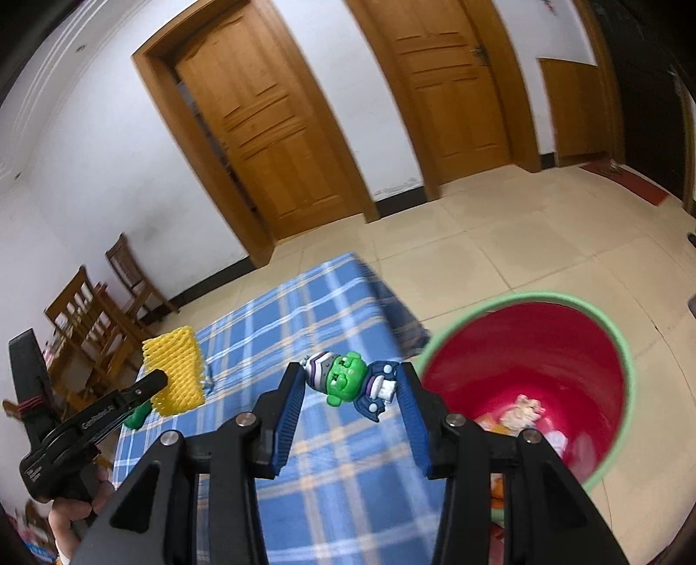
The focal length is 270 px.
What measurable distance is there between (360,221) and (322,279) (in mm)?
1501

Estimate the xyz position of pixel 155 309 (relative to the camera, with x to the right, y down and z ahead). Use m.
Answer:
(-1.908, 0.075, 2.132)

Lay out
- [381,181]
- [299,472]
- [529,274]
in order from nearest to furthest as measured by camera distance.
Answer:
[299,472], [529,274], [381,181]

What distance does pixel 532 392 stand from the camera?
13.58 inches

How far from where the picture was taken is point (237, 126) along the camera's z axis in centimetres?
149.1

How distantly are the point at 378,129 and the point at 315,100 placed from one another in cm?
41.2

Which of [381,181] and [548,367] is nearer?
[548,367]

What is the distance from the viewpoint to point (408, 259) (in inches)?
51.18

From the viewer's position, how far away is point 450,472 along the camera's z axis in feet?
0.206

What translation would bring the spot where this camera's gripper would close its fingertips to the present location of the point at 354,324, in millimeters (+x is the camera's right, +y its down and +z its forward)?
(6, -11, 184)

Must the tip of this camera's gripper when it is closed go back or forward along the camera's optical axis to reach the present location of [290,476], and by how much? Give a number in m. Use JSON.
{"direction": "forward", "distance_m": 0.072}

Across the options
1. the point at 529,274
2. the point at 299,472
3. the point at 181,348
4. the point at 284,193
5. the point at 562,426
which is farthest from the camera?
the point at 284,193

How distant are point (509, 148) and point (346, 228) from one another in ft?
4.876

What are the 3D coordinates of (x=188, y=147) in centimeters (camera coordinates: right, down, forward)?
(-103.9, -100.0, 129.0)

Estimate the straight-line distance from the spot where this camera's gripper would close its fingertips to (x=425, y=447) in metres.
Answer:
0.063

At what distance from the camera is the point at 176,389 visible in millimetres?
216

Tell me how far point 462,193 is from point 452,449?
1848 mm

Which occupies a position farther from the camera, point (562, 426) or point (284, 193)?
point (284, 193)

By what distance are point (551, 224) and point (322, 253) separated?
137.9 cm

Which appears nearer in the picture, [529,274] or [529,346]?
[529,346]

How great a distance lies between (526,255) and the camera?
984 millimetres

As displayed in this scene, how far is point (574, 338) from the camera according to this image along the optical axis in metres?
0.227

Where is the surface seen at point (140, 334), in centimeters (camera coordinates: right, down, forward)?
(-140.3, 22.2, 139.3)

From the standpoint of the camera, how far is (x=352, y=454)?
0.199 meters

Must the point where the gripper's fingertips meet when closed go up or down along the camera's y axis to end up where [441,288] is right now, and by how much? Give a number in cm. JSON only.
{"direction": "up", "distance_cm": 9.2}

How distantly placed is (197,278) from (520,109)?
2.825 metres

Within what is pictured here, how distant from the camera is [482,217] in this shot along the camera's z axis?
129.9cm
